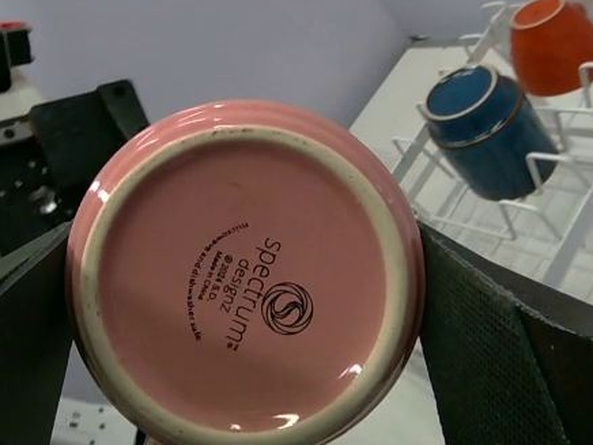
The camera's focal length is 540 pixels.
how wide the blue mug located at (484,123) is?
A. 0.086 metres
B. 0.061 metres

B

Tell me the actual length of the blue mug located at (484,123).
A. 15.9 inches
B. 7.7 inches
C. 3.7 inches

C

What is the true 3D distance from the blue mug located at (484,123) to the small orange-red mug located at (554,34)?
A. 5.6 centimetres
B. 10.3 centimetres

B

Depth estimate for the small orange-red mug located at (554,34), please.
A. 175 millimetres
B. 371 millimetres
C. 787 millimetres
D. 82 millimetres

B

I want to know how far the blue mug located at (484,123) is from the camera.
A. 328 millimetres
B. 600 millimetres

A

